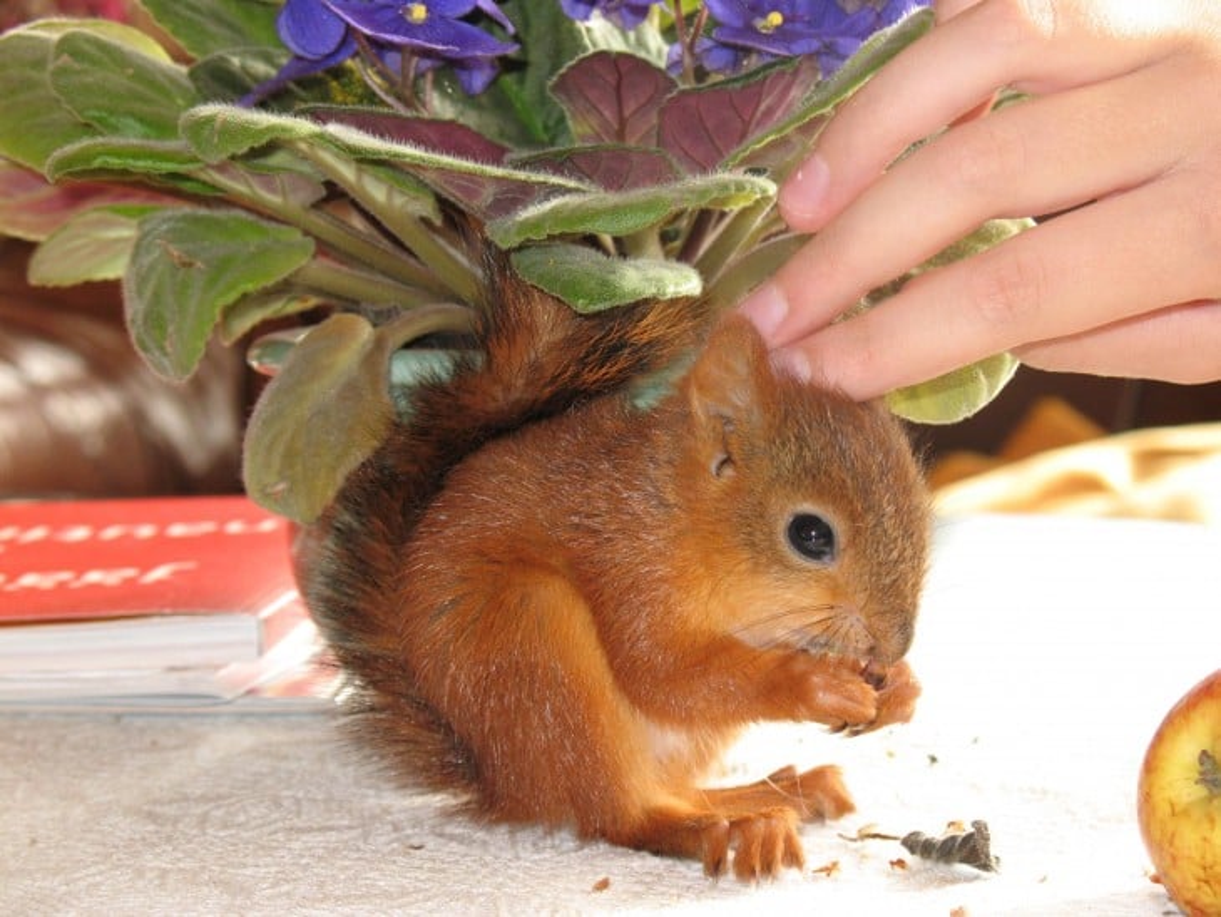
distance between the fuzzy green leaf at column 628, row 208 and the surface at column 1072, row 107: 8.1 cm
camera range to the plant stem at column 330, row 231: 40.0 cm
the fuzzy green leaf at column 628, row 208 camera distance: 33.2 cm
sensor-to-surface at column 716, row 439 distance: 41.0 cm
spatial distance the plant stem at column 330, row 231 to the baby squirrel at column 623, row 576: 8.3 cm
